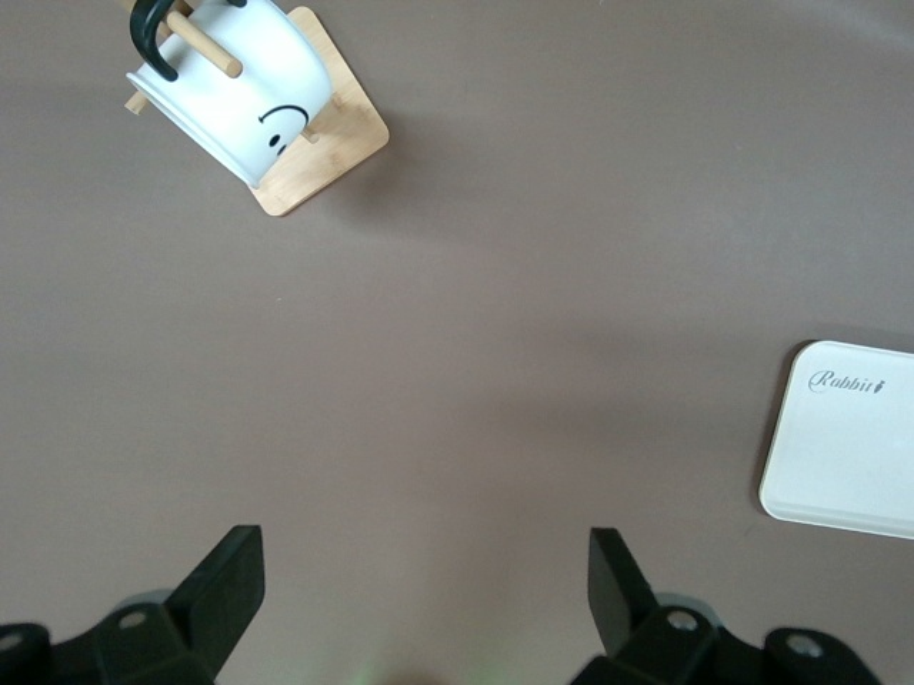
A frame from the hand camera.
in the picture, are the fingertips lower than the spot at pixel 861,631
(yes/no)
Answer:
no
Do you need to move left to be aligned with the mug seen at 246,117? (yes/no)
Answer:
yes
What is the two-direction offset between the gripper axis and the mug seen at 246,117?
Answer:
left 4.6 inches and up 7.2 inches
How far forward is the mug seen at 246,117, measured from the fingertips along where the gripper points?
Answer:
6.9 inches
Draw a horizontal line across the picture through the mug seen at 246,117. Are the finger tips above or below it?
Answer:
below
